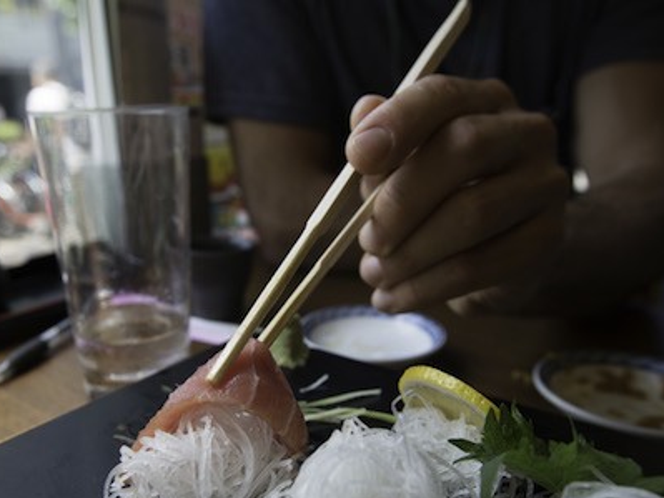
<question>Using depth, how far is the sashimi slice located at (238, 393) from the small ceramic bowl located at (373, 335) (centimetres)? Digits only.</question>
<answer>16.7</answer>
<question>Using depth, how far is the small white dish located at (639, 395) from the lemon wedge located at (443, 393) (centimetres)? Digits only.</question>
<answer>14.7</answer>
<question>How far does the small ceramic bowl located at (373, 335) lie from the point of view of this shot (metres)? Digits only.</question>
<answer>0.398</answer>
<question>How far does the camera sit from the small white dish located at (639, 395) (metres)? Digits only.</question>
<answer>0.346</answer>
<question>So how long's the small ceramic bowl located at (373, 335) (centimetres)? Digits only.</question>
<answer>8.3</answer>
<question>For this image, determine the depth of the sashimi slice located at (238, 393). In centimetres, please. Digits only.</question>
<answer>25.1</answer>
